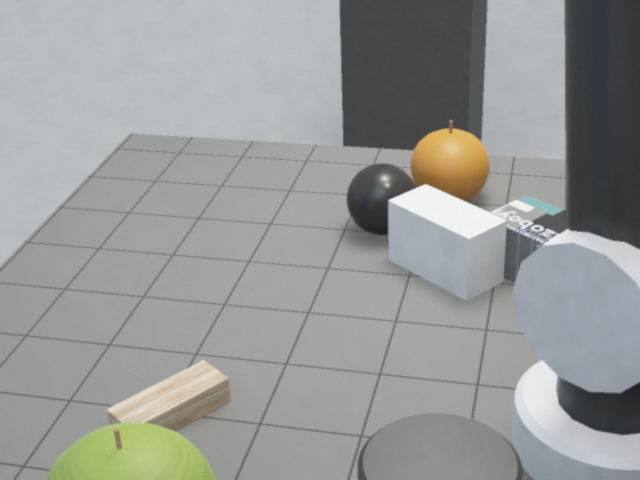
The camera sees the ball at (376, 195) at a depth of 73.4 centimeters.
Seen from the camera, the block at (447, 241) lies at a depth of 67.8 centimeters.
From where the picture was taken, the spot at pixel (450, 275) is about 68.7 centimeters away.
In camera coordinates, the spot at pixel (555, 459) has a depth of 50.7 centimeters.
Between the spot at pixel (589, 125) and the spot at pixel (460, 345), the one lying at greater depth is the spot at pixel (460, 345).
